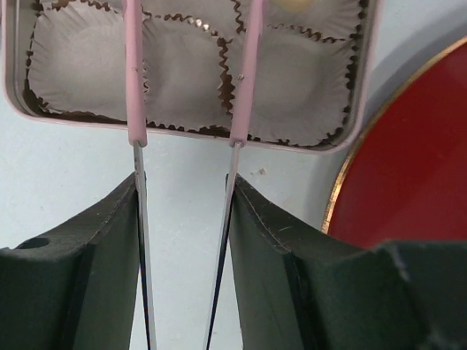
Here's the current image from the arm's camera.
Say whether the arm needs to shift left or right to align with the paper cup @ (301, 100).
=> right
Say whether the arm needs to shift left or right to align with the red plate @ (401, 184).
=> right
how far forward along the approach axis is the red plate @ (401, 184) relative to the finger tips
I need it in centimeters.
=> 3.3 centimeters
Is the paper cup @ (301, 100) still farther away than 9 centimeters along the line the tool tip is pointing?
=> nope
